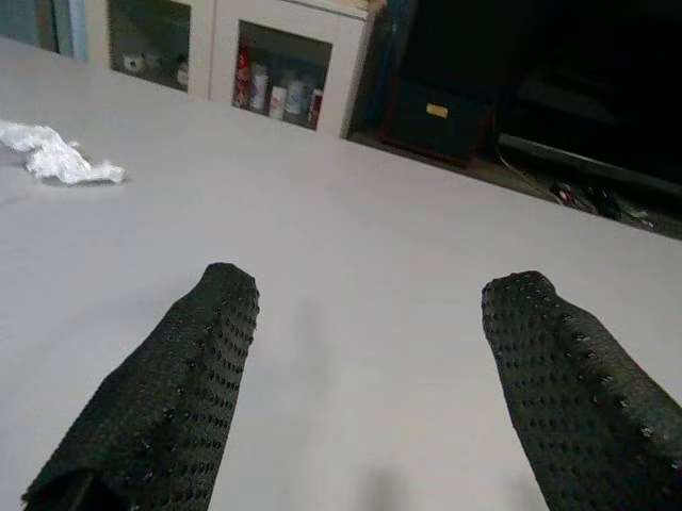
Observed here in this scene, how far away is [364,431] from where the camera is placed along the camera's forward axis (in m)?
0.204

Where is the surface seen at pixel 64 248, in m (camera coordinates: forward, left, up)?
(0.269, 0.174, 0.002)

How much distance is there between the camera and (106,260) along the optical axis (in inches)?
10.61

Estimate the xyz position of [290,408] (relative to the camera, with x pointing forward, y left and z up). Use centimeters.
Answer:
(20.5, 2.4, -7.4)

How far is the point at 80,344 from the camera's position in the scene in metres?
0.208

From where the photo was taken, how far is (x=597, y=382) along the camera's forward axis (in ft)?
0.208

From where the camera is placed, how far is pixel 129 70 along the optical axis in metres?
1.193

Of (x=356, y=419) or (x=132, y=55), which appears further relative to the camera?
(x=132, y=55)

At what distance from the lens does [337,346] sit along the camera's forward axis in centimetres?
25.0

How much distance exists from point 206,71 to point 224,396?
1134mm

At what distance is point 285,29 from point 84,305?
0.913 metres

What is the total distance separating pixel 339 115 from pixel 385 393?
2.947 feet

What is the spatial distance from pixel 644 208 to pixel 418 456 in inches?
46.35

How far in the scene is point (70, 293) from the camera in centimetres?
23.6

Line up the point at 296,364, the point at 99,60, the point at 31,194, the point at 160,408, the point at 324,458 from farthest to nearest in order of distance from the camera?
1. the point at 99,60
2. the point at 31,194
3. the point at 296,364
4. the point at 324,458
5. the point at 160,408

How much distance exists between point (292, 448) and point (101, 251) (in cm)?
18.2

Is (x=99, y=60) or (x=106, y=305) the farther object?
(x=99, y=60)

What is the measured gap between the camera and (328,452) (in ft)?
0.621

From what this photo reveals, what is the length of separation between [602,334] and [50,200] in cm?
36.0

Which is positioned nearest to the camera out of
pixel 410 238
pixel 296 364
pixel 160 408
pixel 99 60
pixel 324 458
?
pixel 160 408

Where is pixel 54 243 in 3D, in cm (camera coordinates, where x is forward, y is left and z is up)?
(27.3, 18.2, 0.6)

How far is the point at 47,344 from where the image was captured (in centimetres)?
20.4

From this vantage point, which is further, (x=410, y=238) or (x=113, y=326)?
(x=410, y=238)
